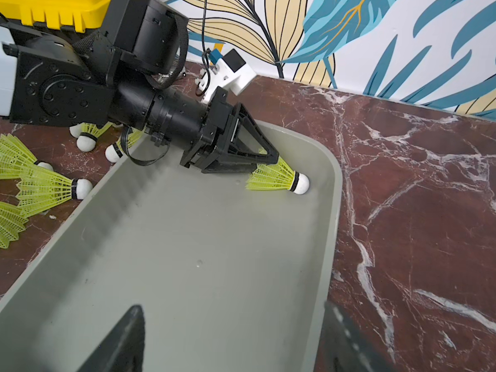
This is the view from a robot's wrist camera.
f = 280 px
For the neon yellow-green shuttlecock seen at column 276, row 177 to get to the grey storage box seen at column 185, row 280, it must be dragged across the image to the left.
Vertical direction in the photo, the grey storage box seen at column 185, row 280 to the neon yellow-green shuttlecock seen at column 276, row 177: up.
